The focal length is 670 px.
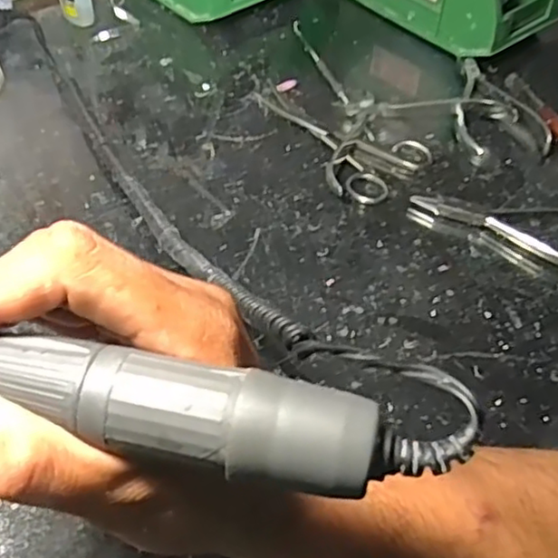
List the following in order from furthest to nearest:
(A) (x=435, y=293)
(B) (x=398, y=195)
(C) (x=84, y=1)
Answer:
1. (C) (x=84, y=1)
2. (B) (x=398, y=195)
3. (A) (x=435, y=293)

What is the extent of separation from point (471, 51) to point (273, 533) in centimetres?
45.5

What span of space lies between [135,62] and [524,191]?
31.5 centimetres

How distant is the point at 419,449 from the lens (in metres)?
0.16

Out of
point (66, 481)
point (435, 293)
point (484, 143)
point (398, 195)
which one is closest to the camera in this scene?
point (66, 481)

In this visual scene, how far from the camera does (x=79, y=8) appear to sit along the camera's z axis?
57.1 centimetres

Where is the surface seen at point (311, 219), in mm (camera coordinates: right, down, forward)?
(20, -38, 433)

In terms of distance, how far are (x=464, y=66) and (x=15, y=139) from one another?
349mm

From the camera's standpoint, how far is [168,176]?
1.494 ft

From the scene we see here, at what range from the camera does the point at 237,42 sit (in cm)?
57.3

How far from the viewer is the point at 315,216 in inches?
17.14

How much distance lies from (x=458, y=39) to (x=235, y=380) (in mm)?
481

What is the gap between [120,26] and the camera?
22.85 inches

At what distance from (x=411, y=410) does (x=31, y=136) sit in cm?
32.7

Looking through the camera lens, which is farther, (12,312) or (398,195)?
(398,195)

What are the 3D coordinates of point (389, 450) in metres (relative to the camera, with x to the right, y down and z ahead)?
(0.027, 0.042, 0.162)

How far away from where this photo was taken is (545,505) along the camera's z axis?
0.777 feet

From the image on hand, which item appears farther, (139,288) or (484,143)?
(484,143)

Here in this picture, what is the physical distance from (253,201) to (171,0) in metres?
0.27

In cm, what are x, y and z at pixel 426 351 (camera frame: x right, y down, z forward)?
(8.0, 4.0, 36.8)

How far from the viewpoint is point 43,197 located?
43.8 centimetres

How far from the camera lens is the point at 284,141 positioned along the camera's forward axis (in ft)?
1.59

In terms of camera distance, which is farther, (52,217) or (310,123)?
(310,123)
